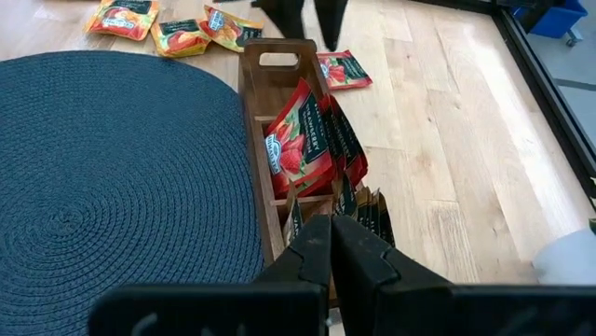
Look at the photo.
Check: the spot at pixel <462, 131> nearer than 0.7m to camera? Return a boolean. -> True
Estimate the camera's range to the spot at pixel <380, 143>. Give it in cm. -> 31.9cm.
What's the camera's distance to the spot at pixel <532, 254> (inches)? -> 10.9in.
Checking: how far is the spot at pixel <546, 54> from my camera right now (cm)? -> 202.2cm.
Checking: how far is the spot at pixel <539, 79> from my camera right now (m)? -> 0.402m.
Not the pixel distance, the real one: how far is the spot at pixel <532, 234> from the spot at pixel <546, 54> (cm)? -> 241.7cm.
